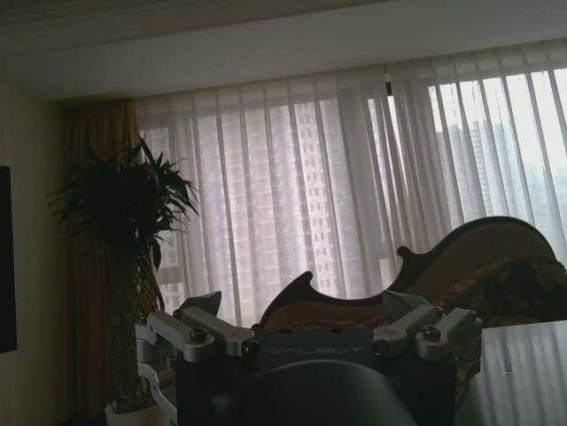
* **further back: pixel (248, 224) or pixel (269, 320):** pixel (248, 224)
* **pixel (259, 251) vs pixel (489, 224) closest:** pixel (489, 224)
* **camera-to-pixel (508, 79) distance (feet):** 8.6
